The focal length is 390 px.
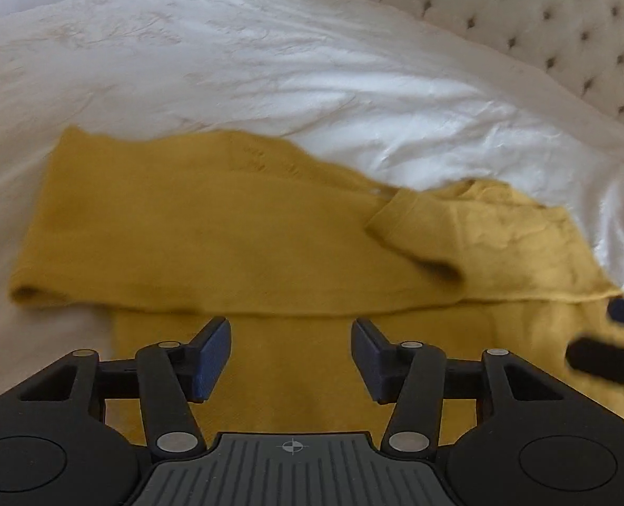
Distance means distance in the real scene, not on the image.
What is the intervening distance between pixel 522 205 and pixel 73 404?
0.418 metres

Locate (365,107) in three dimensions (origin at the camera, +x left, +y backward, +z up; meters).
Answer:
(-0.062, -0.420, 0.164)

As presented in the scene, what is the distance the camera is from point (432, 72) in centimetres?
59.0

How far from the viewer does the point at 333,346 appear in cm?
18.4

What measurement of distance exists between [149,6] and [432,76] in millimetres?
482

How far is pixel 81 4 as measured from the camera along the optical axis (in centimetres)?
45.2

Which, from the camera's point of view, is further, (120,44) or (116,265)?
(120,44)

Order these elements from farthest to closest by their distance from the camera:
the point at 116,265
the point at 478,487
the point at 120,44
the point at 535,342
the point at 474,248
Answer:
the point at 120,44, the point at 474,248, the point at 535,342, the point at 116,265, the point at 478,487

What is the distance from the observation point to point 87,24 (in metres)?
0.410

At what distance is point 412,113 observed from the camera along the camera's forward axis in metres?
0.444

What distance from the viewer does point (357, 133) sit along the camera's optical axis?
1.208 feet

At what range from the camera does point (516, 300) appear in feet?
0.822

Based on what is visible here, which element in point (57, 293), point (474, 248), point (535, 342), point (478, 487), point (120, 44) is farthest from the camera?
point (120, 44)

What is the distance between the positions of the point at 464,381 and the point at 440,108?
49.8 cm

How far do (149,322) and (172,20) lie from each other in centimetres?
52.1

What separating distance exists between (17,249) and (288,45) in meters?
0.489

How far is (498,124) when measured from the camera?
53.3 centimetres

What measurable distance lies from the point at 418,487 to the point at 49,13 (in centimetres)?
67.4

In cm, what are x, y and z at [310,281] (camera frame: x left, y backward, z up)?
(0.1, -20.9, -1.5)

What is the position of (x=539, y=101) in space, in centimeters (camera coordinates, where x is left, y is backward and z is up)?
(-53.9, -75.8, 34.6)

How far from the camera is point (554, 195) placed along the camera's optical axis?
1.473 feet

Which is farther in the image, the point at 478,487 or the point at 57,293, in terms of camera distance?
the point at 57,293

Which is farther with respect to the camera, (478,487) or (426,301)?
(426,301)
